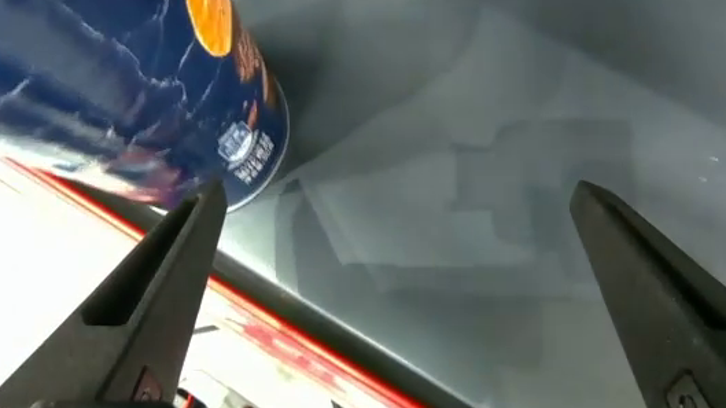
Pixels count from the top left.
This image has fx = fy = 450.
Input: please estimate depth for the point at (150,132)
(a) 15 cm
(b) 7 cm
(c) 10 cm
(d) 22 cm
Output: c
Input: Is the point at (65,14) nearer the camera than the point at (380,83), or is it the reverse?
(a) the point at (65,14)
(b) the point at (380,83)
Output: a
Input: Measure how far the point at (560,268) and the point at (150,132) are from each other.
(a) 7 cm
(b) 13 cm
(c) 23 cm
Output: b
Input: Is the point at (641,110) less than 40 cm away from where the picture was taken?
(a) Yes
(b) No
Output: a
